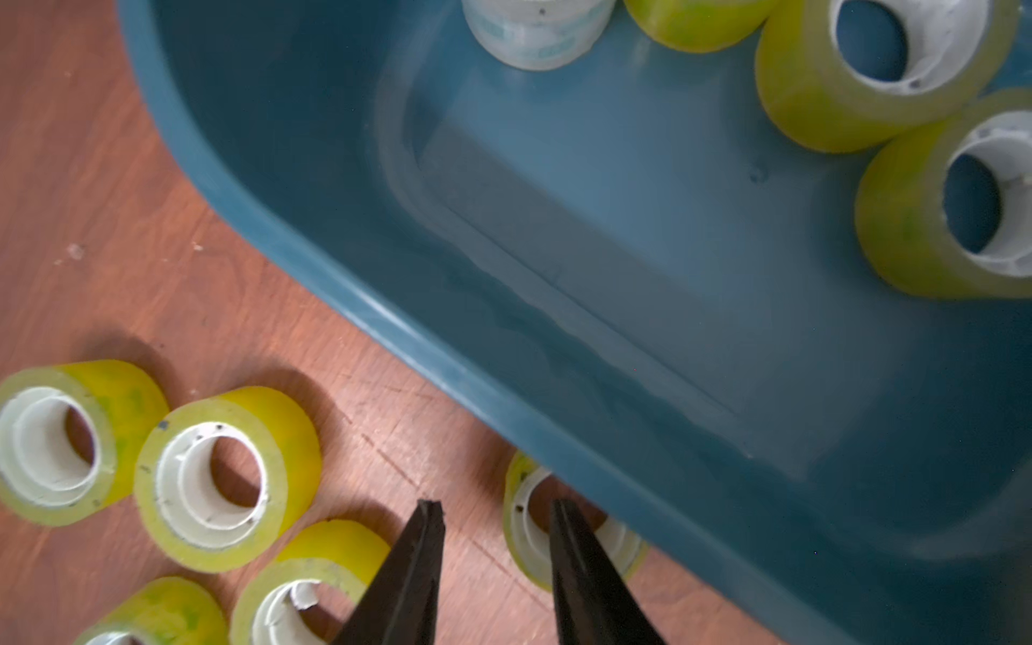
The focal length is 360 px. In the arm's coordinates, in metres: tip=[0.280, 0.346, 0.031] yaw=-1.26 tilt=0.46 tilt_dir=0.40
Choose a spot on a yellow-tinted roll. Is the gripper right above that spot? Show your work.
Yellow-tinted roll: at (120, 415)
Where the gripper would land: (507, 499)
Error right in the picture ≈ -0.120 m
Error up in the picture ≈ 0.021 m
Picture right, in the arm's axes = (cos(yaw), sin(yaw)) = (cos(-1.26), sin(-1.26)) = (0.306, -0.952)
Picture up, in the arm's axes = (-sin(yaw), cos(yaw)) = (0.952, 0.306)
Move = error right × picture right + error up × picture up = -0.120 × (0.306, -0.952) + 0.021 × (0.952, 0.306) = (-0.017, 0.121) m
Goal = tip + move = (0.280, 0.346) + (-0.017, 0.121) = (0.263, 0.467) m
Distance to move = √((-0.017)² + 0.121²) = 0.122 m
Lined up (within 0.02 m)? 0.122 ≥ 0.02, so no
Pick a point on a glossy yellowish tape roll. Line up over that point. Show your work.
Glossy yellowish tape roll: at (915, 253)
Where the gripper would land: (507, 499)
Error right in the picture ≈ 0.105 m
Error up in the picture ≈ 0.067 m
Picture right, in the arm's axes = (cos(yaw), sin(yaw)) = (cos(-1.26), sin(-1.26)) = (0.306, -0.952)
Picture up, in the arm's axes = (-sin(yaw), cos(yaw)) = (0.952, 0.306)
Move = error right × picture right + error up × picture up = 0.105 × (0.306, -0.952) + 0.067 × (0.952, 0.306) = (0.096, -0.079) m
Goal = tip + move = (0.280, 0.346) + (0.096, -0.079) = (0.376, 0.267) m
Distance to move = √(0.096² + (-0.079)²) = 0.124 m
Lined up before moving (within 0.02 m)? 0.124 ≥ 0.02, so no
